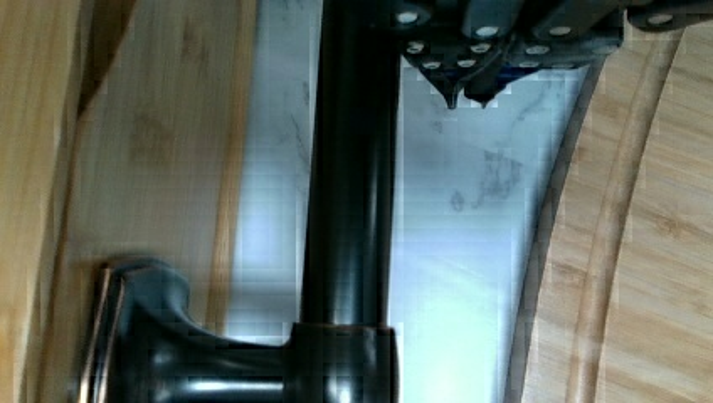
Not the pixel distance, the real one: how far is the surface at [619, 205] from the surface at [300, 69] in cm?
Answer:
around 13.4 centimetres
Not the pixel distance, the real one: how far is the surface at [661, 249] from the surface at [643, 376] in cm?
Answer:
around 4.5 centimetres
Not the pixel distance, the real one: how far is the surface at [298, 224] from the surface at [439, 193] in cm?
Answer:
around 5.7 centimetres
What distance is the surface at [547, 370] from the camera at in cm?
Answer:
around 18.0 centimetres
